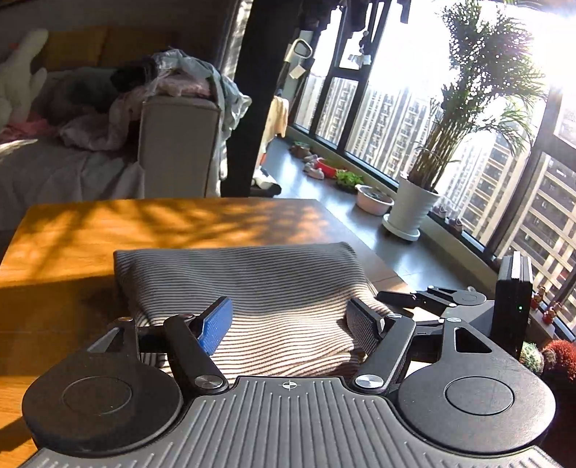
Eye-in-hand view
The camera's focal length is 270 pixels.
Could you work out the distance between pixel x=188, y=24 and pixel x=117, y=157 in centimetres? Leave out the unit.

99.4

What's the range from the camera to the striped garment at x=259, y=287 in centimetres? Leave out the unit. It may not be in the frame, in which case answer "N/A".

27.1

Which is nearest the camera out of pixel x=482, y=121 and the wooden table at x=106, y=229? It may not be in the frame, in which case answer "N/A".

wooden table at x=106, y=229

